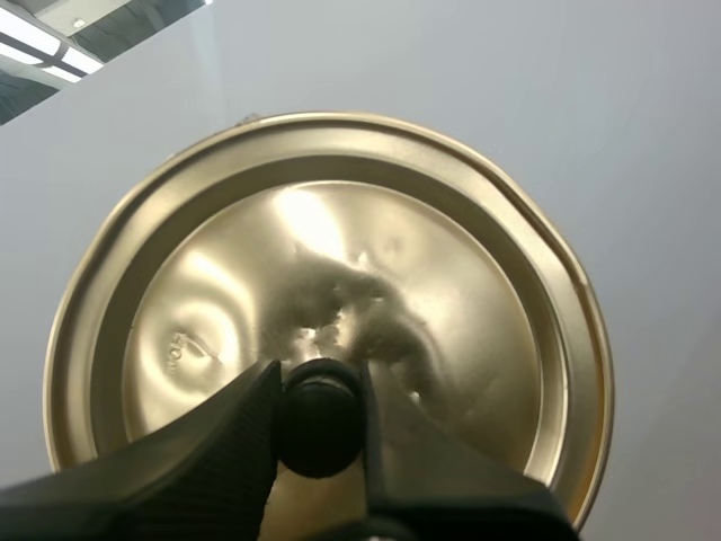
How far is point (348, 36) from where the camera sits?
0.431 meters

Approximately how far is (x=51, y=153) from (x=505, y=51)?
456 mm

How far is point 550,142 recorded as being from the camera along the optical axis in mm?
423

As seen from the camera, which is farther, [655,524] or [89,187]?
[655,524]

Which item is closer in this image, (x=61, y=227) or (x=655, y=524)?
(x=61, y=227)

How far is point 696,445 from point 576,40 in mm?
442

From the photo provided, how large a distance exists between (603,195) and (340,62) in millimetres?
288

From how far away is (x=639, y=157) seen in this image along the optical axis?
0.423 metres

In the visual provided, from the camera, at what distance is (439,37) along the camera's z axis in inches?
16.89

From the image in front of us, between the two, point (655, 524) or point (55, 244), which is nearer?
point (55, 244)

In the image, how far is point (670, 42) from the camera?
1.392 ft

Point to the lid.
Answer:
(338, 242)

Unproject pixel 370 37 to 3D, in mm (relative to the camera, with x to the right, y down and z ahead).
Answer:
(2, -229, 431)

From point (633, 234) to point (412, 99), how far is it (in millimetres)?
252

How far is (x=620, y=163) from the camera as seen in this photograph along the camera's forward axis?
1.387ft

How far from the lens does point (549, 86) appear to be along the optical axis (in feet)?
1.394

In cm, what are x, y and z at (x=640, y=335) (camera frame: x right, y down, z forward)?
(26.3, 6.4, 41.9)

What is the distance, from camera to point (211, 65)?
1.412ft
